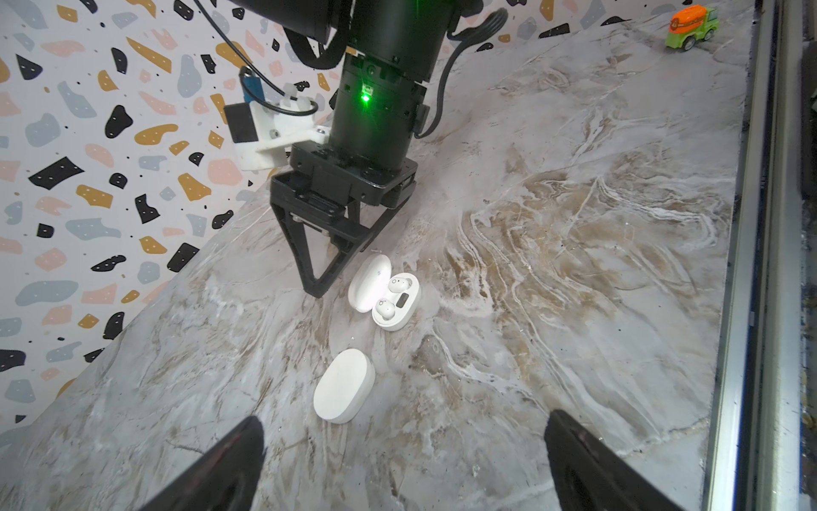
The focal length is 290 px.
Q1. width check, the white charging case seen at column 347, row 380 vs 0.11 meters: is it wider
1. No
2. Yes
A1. 1

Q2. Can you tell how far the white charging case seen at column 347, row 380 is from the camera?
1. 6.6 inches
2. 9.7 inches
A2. 2

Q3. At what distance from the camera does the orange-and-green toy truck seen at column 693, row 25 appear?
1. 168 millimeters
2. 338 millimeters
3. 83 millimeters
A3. 2

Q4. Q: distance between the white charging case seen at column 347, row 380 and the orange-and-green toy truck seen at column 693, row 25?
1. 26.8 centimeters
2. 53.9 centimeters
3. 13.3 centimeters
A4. 2

